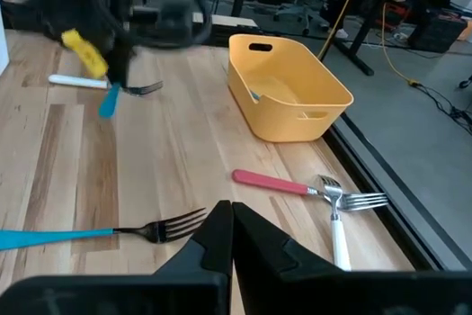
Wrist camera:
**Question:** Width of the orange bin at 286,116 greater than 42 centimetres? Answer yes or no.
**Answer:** No.

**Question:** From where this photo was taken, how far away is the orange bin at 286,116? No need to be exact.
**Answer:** 39 centimetres.

